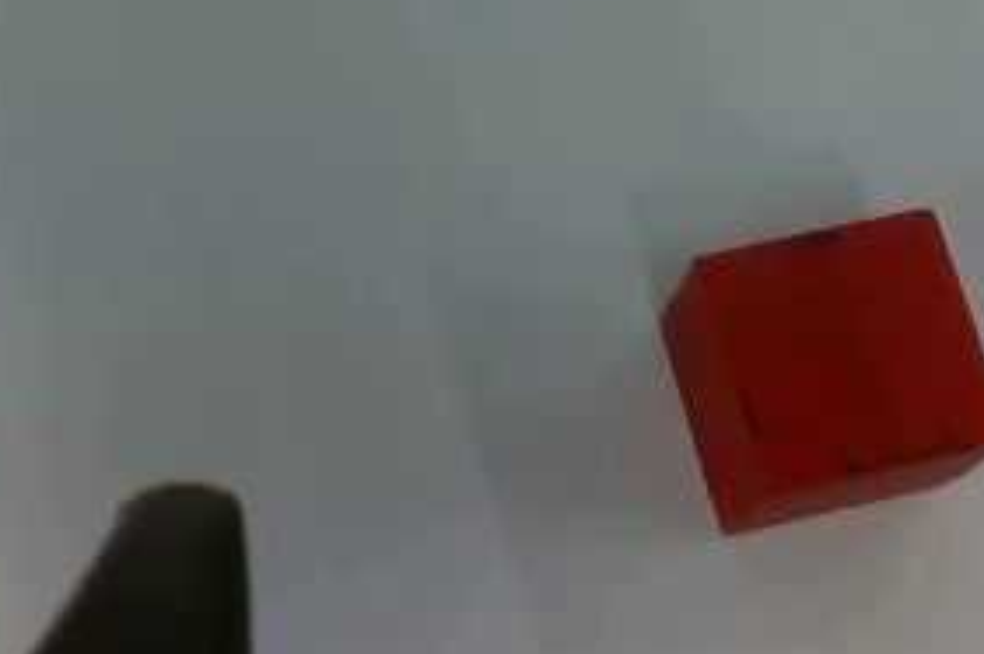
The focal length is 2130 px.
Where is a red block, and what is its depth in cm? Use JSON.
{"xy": [838, 382], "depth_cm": 41.3}
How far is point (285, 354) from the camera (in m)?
0.466
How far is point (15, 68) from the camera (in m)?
0.493
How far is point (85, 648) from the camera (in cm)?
9.3
